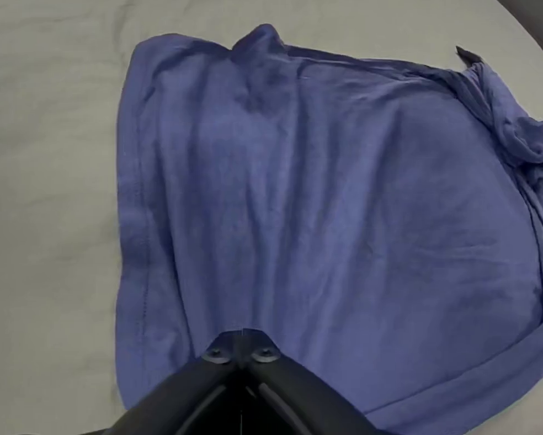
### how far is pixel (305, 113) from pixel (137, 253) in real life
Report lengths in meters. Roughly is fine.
0.18 meters

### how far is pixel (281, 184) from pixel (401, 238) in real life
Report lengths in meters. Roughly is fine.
0.10 meters

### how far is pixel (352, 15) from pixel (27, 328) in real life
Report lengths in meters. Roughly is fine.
0.49 meters

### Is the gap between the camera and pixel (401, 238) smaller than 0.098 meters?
no

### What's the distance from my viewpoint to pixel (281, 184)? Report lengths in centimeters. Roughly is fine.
22 centimeters

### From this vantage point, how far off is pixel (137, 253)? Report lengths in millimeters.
179 millimeters

